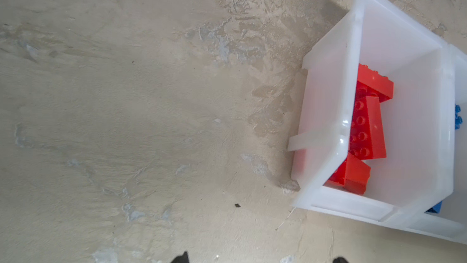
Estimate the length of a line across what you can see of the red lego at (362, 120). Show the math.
Real span ≈ 6.3 cm
Opposite edges: (360, 98), (368, 159)
Apparent span = √((368 - 360)² + (159 - 98)²) = 62 px
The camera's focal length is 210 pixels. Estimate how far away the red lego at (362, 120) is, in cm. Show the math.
Depth = focal length × real span / apparent span = 210 × 6.3 / 62 = 21.3 cm
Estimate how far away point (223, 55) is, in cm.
20.8
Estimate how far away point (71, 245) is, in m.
0.149
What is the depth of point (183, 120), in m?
0.187
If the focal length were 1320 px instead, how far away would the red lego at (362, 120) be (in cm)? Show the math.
Depth = focal length × real span / apparent span = 1320 × 6.3 / 62 = 134.1 cm
